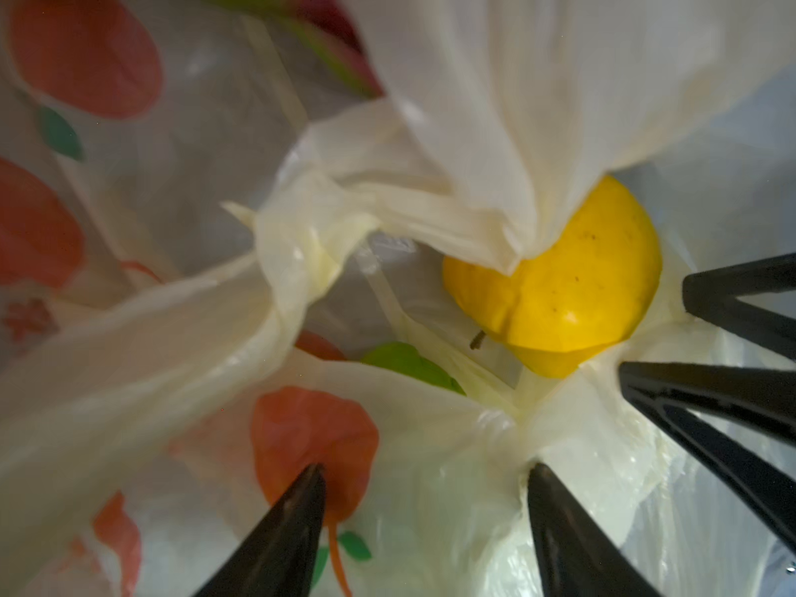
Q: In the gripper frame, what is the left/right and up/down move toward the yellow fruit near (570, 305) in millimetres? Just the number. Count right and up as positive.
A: [48, 33]
